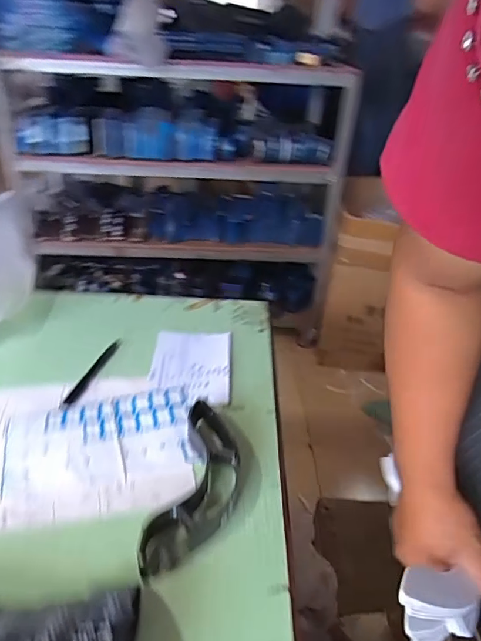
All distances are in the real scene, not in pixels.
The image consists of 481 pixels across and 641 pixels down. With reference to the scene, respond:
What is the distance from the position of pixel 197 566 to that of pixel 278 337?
1538 millimetres

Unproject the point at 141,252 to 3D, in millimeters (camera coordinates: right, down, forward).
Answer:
(-356, -246, 1707)

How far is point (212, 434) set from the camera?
518 millimetres

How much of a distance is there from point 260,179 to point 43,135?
0.688 m

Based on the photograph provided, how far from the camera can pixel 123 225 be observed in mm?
1720

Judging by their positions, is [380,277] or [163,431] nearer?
[163,431]

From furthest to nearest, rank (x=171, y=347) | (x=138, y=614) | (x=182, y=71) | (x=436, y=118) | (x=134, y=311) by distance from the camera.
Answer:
1. (x=182, y=71)
2. (x=134, y=311)
3. (x=171, y=347)
4. (x=138, y=614)
5. (x=436, y=118)

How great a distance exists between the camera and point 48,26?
1.370 m

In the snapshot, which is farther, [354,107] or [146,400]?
[354,107]

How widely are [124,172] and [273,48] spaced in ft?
1.952

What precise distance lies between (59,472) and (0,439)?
0.084 meters

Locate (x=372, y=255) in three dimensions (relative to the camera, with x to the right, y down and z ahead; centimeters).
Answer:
(44.4, -22.0, 159.3)

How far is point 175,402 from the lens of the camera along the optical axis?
557mm

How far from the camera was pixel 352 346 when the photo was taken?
1714 mm

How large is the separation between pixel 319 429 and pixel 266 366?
107.1 cm

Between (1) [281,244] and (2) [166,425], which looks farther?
(1) [281,244]

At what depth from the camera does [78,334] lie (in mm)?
692

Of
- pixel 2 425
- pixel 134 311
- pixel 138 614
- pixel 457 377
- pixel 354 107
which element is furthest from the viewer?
pixel 354 107

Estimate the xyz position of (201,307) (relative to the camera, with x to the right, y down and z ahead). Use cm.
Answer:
(-6.2, -2.0, 75.7)

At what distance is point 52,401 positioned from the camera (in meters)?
0.556

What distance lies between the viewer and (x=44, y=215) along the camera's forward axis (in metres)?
1.710

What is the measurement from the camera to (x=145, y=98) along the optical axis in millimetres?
1821

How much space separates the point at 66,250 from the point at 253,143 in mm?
753
